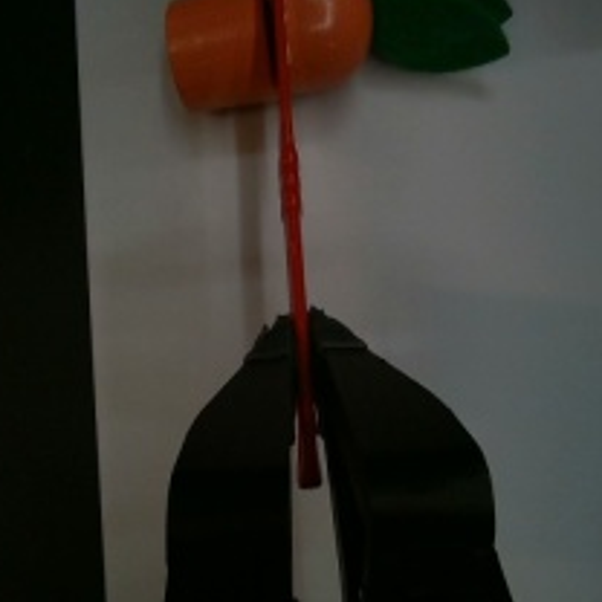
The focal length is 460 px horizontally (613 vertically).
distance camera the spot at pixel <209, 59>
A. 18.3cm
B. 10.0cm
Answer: A
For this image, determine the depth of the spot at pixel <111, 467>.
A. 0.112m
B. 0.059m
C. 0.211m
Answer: C
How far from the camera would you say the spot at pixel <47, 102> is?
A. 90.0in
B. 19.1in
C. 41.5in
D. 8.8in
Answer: D
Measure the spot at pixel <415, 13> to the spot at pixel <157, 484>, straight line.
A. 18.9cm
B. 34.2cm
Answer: A
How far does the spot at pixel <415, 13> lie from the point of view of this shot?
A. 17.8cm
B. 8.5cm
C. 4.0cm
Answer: A
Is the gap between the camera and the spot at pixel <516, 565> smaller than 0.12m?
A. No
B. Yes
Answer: A
